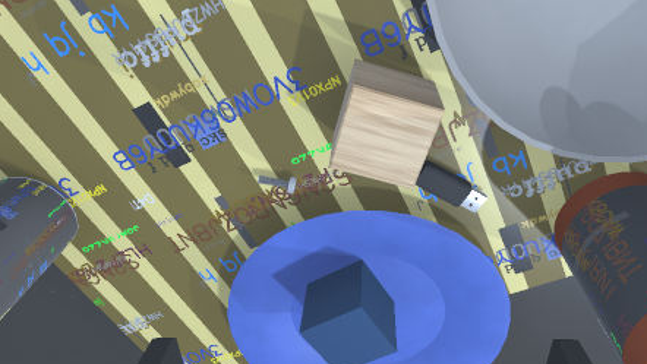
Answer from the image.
<question>Would you need to slide right to line up with the plate at (421, 288)? Answer yes or no.</question>
<answer>yes</answer>
<question>Is the gripper's aim off the cube at (385, 125) by no more than 3 cm? Answer yes or no.</question>
<answer>yes</answer>
<question>what's the forward distance to the bolt from the fingertips along the approach axis
Answer in a sentence.</question>
<answer>Looking down the gripper's axis, the fingertips are behind the bolt by 15.8 cm.</answer>
